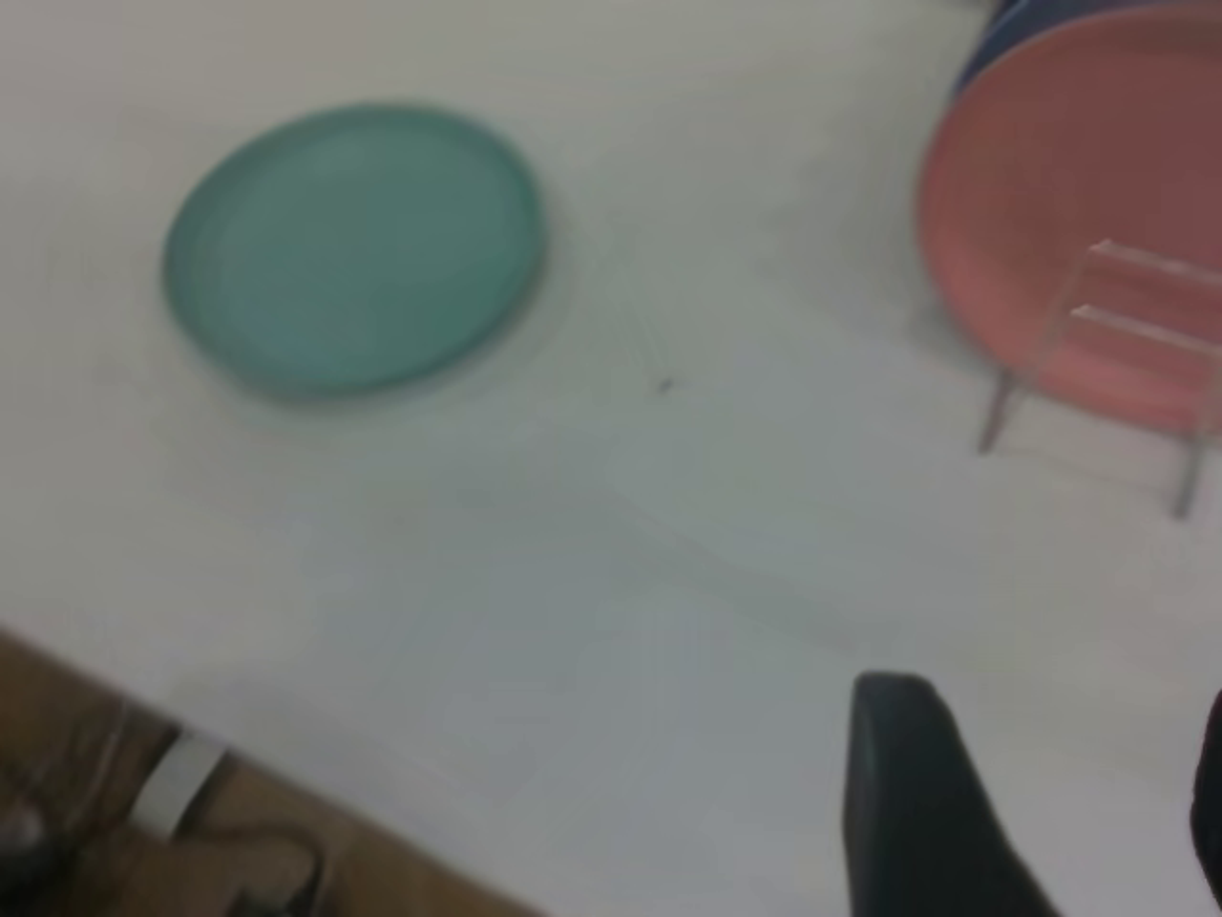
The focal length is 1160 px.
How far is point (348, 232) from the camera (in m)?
0.647
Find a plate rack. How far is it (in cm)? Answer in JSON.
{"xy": [1127, 323], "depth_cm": 51.8}
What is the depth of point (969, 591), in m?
0.496
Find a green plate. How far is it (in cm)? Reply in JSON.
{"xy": [354, 249], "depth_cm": 63.9}
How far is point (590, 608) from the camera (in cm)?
51.0
